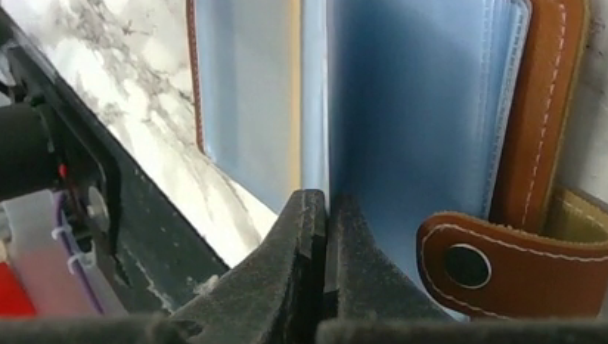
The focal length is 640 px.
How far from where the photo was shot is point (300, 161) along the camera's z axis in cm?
20.0

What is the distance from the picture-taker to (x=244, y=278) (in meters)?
0.095

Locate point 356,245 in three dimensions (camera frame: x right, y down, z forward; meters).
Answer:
(0.009, 0.012, 0.106)

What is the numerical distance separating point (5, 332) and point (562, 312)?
10.7cm

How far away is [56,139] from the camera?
1.421ft

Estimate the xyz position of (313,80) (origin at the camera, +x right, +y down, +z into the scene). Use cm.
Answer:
(0.3, -2.6, 18.0)

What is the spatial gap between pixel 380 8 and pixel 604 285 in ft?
0.245

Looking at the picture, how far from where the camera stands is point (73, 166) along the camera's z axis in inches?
17.00

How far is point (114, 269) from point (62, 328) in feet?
1.340

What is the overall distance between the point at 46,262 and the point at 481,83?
22.76 inches

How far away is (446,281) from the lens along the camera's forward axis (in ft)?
0.409

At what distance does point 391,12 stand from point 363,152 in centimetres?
3.7

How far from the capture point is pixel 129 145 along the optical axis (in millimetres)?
354

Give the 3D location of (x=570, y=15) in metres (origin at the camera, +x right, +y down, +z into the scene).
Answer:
(0.047, -0.028, 0.108)

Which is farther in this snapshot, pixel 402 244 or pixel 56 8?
pixel 56 8

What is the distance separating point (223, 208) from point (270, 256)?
17.6 cm

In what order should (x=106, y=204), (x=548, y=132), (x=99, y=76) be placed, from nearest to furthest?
(x=548, y=132)
(x=99, y=76)
(x=106, y=204)

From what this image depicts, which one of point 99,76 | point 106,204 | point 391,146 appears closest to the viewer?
point 391,146

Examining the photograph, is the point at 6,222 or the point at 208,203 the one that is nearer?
the point at 208,203

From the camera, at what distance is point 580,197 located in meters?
0.129

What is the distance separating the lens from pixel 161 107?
302 millimetres

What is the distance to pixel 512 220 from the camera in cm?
13.1
